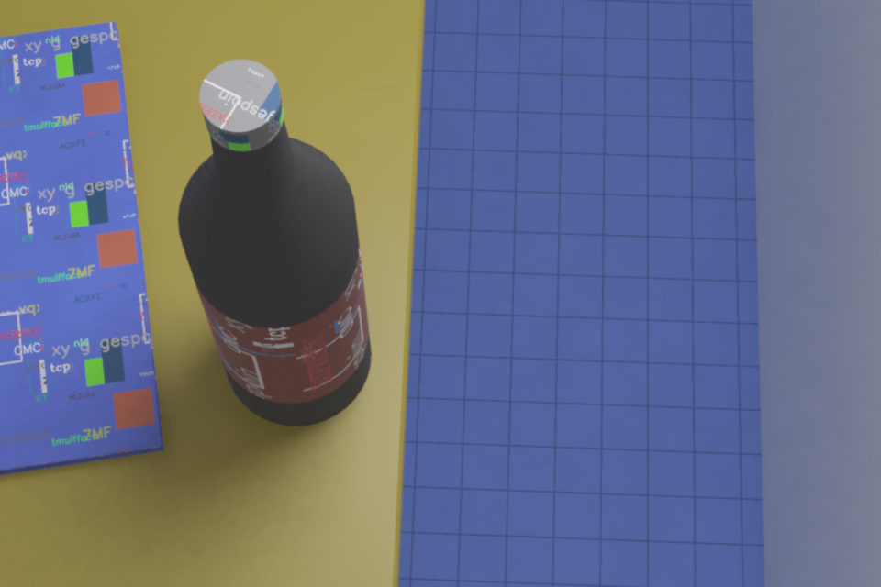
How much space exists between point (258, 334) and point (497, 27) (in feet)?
4.352

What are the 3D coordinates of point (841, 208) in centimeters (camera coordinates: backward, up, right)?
(-157.5, 7.0, 32.9)

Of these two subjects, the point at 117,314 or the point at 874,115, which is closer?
the point at 117,314

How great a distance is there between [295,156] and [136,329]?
0.247 metres

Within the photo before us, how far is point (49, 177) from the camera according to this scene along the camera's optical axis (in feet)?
3.346

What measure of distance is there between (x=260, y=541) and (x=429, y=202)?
112.1cm

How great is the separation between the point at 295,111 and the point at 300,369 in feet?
0.654

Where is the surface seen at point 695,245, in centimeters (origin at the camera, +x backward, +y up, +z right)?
(-203.8, 5.1, 27.0)

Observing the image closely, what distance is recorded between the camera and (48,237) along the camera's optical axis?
1008mm

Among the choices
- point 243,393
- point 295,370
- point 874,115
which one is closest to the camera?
point 295,370

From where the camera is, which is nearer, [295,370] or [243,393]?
[295,370]

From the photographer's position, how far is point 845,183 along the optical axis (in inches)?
61.55

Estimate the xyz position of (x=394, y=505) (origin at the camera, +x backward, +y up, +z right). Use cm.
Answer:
(-96.6, -10.7, -2.3)

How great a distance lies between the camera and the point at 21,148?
3.366ft

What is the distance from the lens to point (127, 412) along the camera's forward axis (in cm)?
97.4

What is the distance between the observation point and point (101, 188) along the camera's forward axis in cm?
101.8

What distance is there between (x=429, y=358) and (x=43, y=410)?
103.8 cm

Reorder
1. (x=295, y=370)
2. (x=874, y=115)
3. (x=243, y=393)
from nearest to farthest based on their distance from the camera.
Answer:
(x=295, y=370)
(x=243, y=393)
(x=874, y=115)

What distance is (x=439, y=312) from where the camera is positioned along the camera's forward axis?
6.602 ft

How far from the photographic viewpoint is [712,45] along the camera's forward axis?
212.2 cm

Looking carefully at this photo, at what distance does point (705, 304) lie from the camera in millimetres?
2015

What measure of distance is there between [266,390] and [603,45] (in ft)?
4.146
